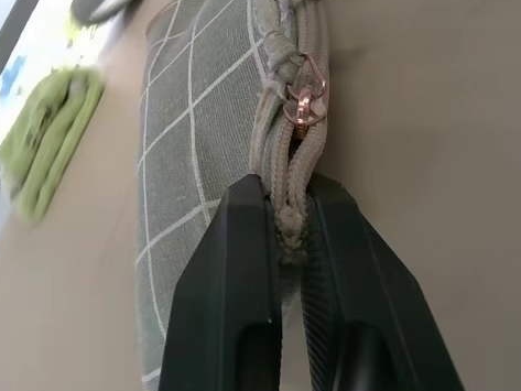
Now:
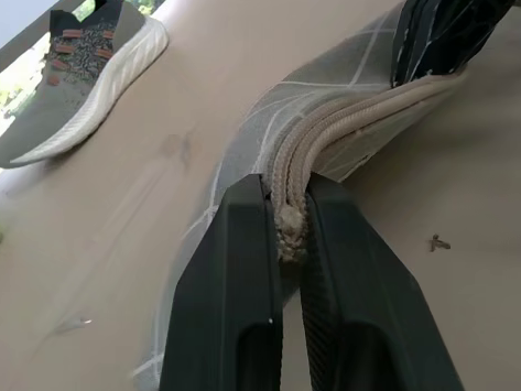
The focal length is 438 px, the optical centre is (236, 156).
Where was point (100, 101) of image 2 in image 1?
out of view
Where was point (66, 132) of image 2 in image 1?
out of view
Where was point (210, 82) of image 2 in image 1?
out of view
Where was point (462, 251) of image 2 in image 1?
out of view
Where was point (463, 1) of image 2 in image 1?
out of view
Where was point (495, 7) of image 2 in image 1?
out of view
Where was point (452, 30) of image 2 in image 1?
out of view
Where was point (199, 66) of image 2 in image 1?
out of view
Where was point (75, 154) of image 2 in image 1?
out of view
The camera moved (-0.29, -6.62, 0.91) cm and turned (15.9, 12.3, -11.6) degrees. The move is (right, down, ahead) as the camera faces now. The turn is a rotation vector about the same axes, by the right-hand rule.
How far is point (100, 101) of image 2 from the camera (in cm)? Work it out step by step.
In image 1: out of view, so can't triangulate
Depth by eye ≈ 47.0 cm
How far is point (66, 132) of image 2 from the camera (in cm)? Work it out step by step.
In image 1: out of view, so can't triangulate
Depth by eye ≈ 46.3 cm
